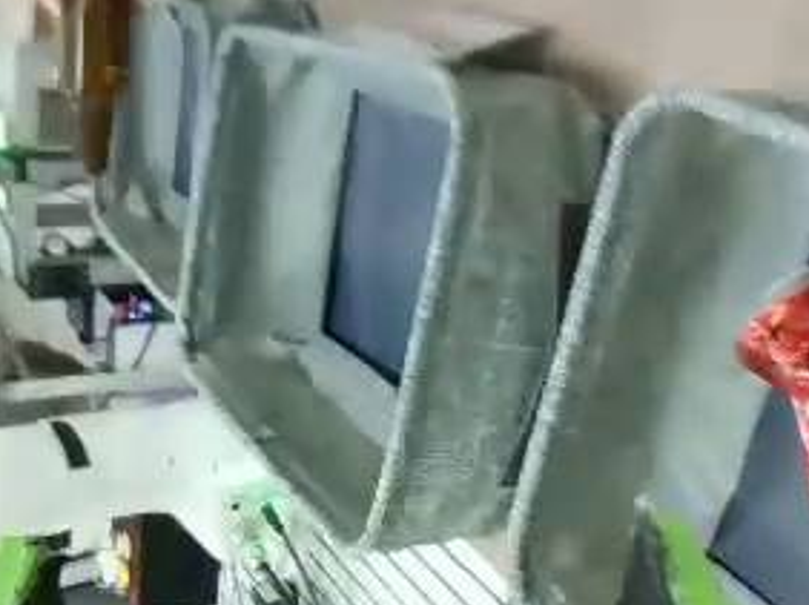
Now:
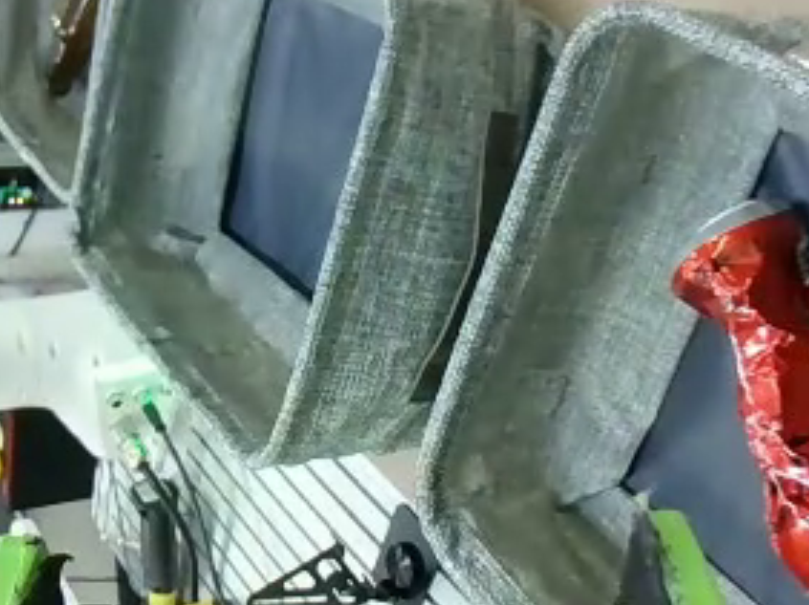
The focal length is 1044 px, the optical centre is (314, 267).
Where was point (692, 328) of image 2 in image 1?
[764, 398]
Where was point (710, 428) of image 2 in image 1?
[786, 493]
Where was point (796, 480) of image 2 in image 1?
out of view
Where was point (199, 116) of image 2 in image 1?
[297, 225]
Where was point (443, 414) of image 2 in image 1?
[527, 494]
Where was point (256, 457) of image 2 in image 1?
[356, 544]
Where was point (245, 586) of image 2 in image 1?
out of view
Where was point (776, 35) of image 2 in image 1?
out of view
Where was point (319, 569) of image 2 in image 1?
out of view
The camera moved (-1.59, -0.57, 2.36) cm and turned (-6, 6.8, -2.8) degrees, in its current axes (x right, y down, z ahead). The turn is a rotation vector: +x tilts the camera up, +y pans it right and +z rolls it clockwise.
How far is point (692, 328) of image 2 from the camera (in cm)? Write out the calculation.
Match in image 1: (764, 398)
Lens distortion: too large to triangulate
Estimated depth ≈ 37.8 cm
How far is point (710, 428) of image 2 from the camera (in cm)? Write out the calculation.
Match in image 1: (786, 493)
Lens distortion: too large to triangulate
Estimated depth ≈ 37.5 cm
